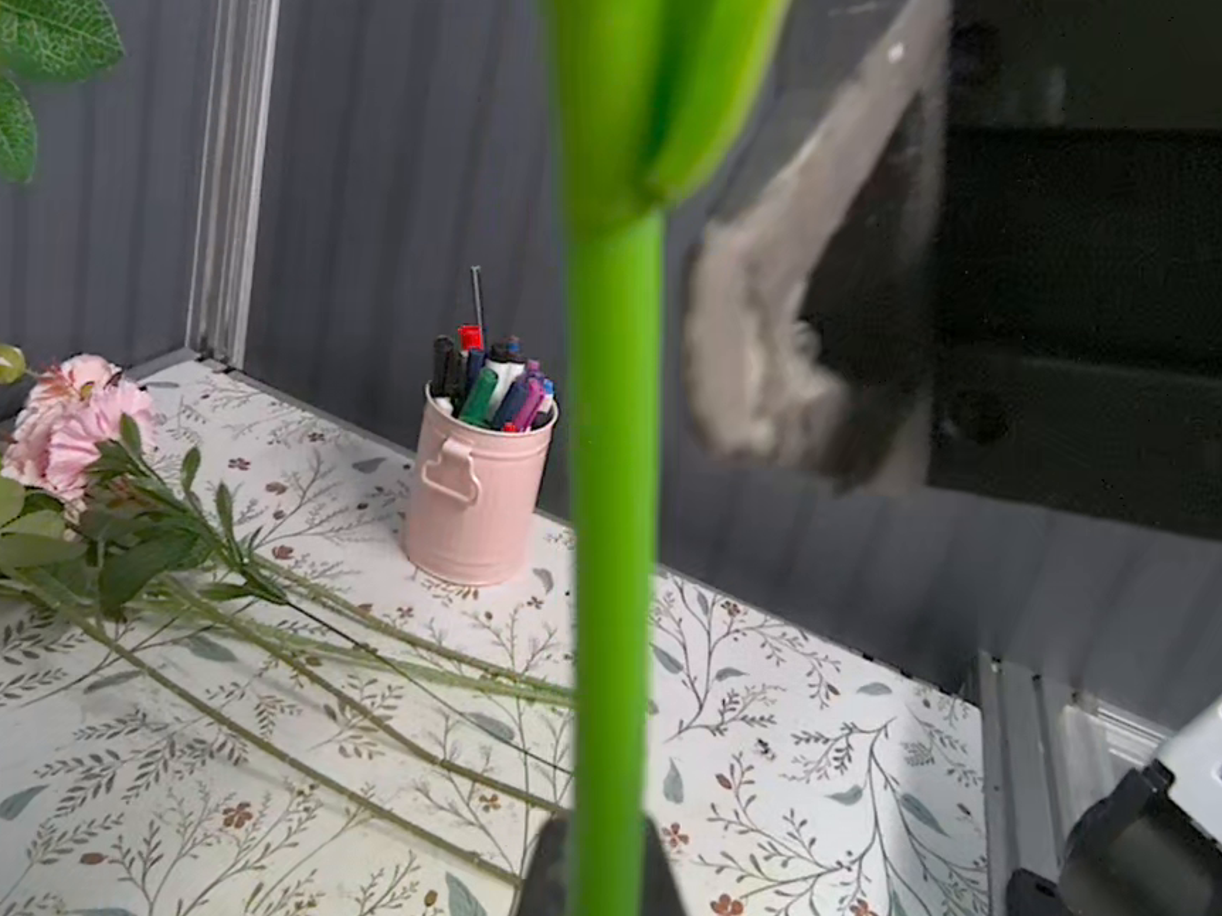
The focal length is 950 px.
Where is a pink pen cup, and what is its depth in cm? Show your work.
Pixel: (472, 468)
Opposite edges: (456, 583), (487, 430)
Apparent span = sqrt((487 - 456)^2 + (583 - 430)^2) = 156 px
Real span: about 11.1 cm
Distance from the camera = focal length * real span / apparent span = 950 * 11.1 / 156 = 67.6 cm
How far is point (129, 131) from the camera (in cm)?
74.4
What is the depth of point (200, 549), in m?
0.609
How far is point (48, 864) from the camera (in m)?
0.425
